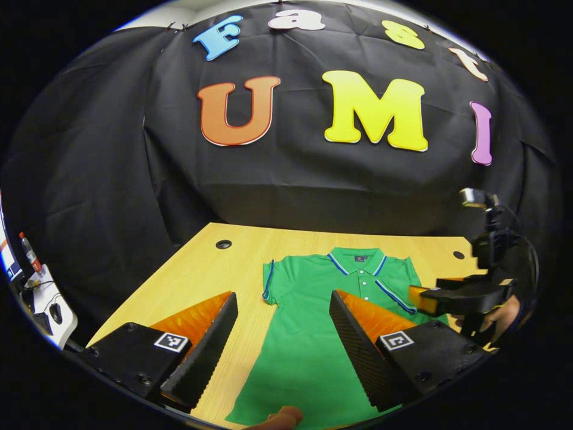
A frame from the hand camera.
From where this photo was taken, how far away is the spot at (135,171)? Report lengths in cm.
I'd say 54.8 cm.
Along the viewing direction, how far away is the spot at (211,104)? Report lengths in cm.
It's roughly 54.2 cm from the lens.
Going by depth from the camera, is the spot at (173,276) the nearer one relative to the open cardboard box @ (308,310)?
No open cardboard box in view, so I can't say.
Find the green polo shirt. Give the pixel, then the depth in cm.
(312,334), 27.7 cm
